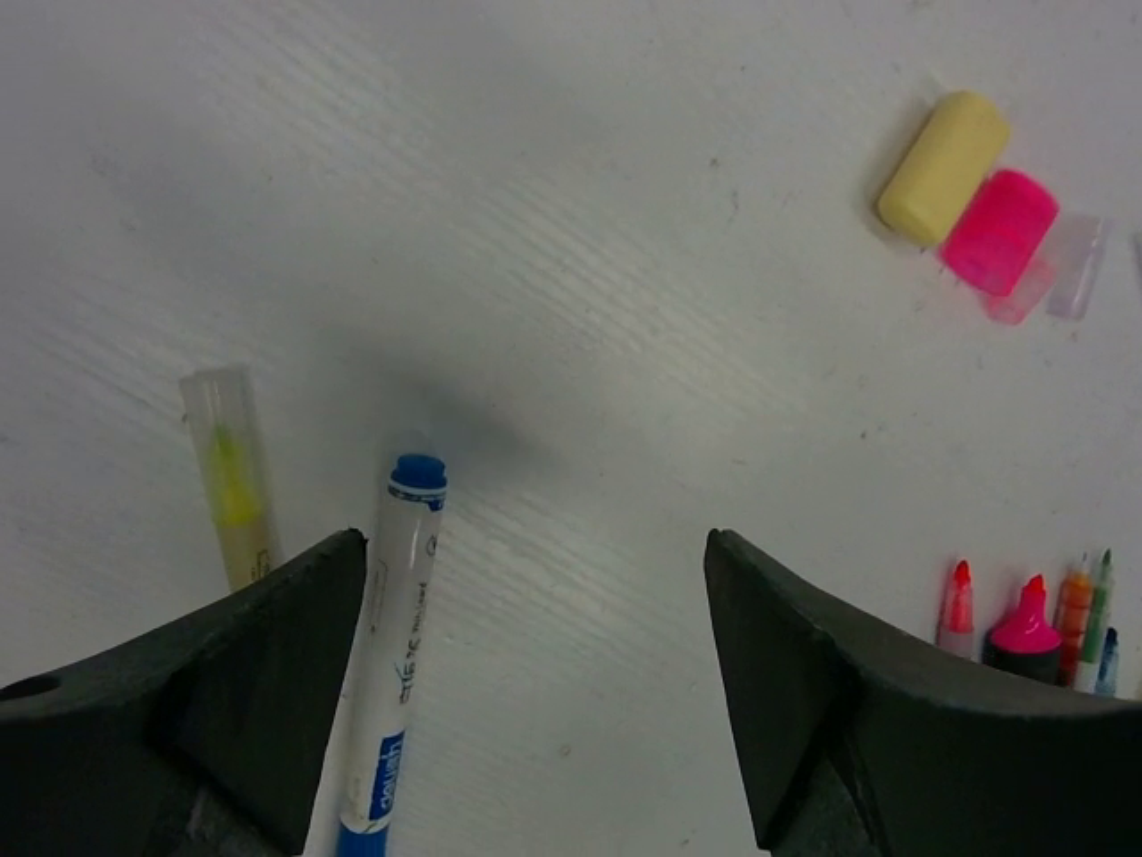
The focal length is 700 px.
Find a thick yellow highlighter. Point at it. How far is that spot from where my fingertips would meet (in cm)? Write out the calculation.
Where the fingertips would meet: at (543, 549), depth: about 14.8 cm
Thick yellow highlighter: at (216, 393), depth: about 17.9 cm
Forward = object depth - fingertip depth = 17.9 - 14.8 = 3.1 cm
Right of the fingertips: about -8.6 cm
Down from the fingertips: about -3.5 cm
Distance = sqrt(forward^2 + right^2 + down^2) = sqrt(3.1^2 + (-8.6)^2 + (-3.5)^2) = 9.8 cm
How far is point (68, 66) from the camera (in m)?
0.157
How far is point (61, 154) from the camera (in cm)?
16.0
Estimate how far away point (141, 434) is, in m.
0.177
